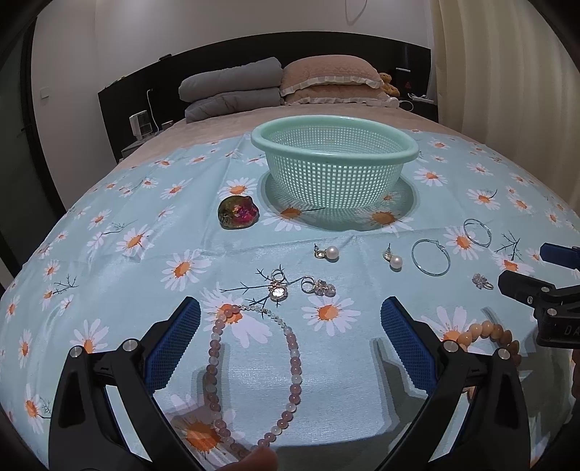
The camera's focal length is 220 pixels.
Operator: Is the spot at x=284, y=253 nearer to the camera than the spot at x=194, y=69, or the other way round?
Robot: The spot at x=284, y=253.
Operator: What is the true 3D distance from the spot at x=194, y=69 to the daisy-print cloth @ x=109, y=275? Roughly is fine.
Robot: 176 cm.
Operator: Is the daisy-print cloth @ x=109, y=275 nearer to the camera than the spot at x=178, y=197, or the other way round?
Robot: The daisy-print cloth @ x=109, y=275.
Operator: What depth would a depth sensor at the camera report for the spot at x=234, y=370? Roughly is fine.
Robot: 12 cm.
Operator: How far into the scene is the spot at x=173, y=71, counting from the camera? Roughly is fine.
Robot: 121 cm.
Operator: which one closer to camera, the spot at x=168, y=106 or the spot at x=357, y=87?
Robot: The spot at x=357, y=87.
